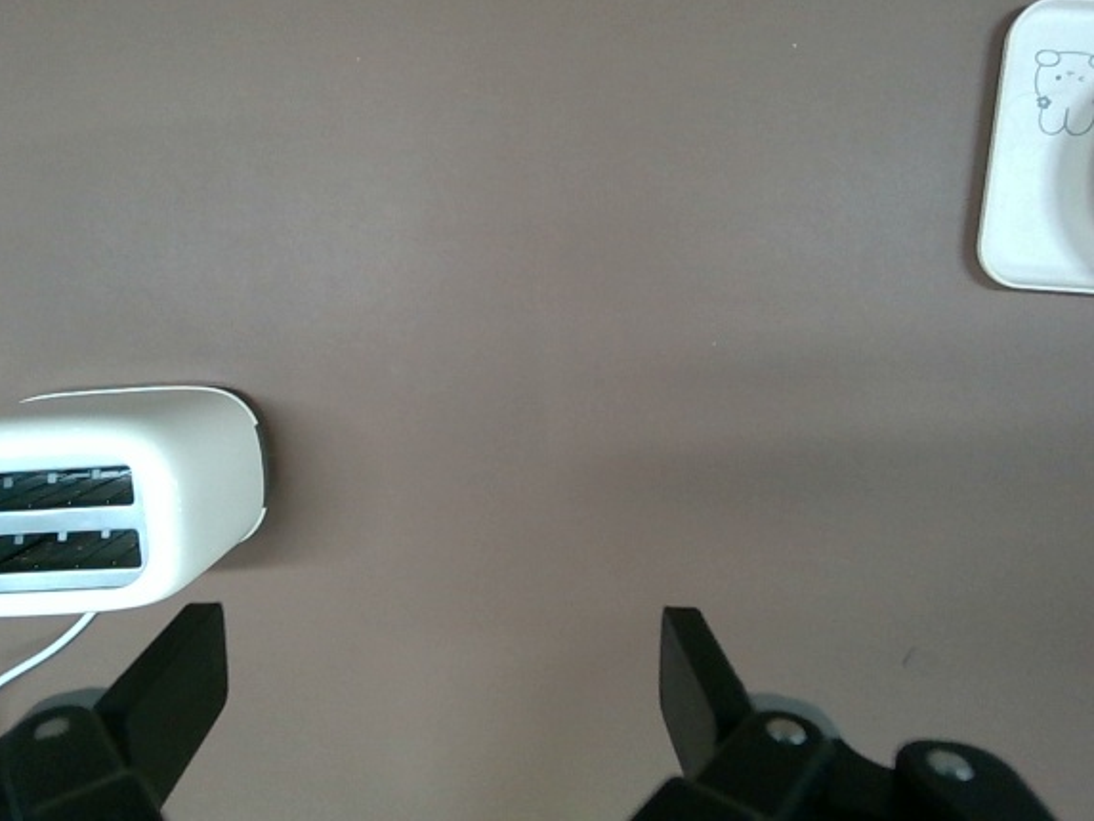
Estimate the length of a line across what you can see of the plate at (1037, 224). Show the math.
True size ≈ 21.7 cm
Edges: (1035, 4), (1035, 289)
Size in pixels = 289 − 4 = 285 px
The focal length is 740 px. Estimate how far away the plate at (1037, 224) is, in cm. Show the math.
Depth = focal length × true size ÷ size in pixels = 740 × 21.7 ÷ 285 = 56.3 cm
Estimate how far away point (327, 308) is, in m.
0.606
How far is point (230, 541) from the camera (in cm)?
55.5
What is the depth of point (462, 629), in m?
0.630
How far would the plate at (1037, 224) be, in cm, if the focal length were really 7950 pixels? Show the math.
Depth = focal length × true size ÷ size in pixels = 7950 × 21.7 ÷ 285 = 605.3 cm
